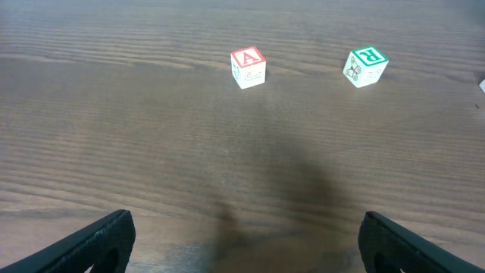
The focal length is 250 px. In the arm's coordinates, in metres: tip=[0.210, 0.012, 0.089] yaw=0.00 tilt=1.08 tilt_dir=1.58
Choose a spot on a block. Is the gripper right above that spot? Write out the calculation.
Block: at (248, 61)
Where the gripper would land: (244, 264)
Error right in the image: about 0.002 m
Error up in the image: about 0.188 m
Image right, in the arm's axes = (cos(yaw), sin(yaw)) = (cos(0.00), sin(0.00)) = (1.000, 0.000)
Image up, in the arm's axes = (-sin(yaw), cos(yaw)) = (0.000, 1.000)
Move = error right * image right + error up * image up = 0.002 * (1.000, 0.000) + 0.188 * (0.000, 1.000) = (0.002, 0.188) m
New position = tip + move = (0.210, 0.012) + (0.002, 0.188) = (0.212, 0.200) m
Distance to move = sqrt(0.002^2 + 0.188^2) = 0.188 m
Lined up (within 0.02 m)? 0.188 >= 0.02, so no
